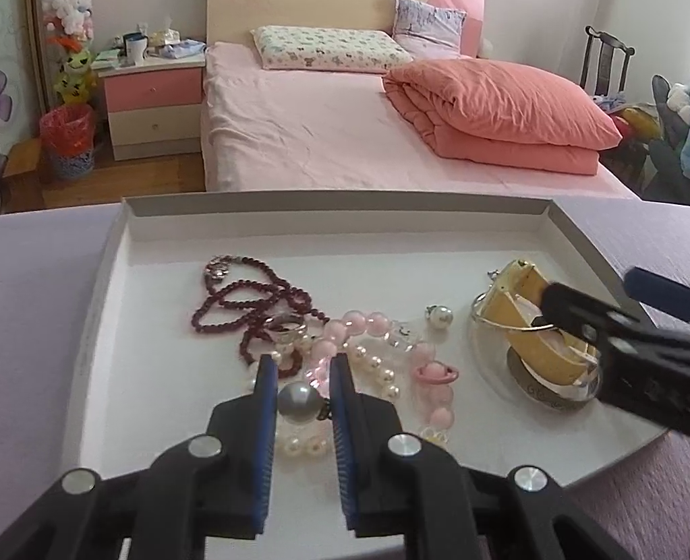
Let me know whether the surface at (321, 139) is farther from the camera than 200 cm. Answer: No
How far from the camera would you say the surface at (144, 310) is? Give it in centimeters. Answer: 20.7 cm
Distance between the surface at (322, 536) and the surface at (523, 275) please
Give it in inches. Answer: 7.1 in
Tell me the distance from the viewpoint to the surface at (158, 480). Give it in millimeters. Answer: 65 mm
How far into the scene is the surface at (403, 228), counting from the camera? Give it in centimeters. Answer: 29.0 cm
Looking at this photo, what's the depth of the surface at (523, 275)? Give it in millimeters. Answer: 235 mm
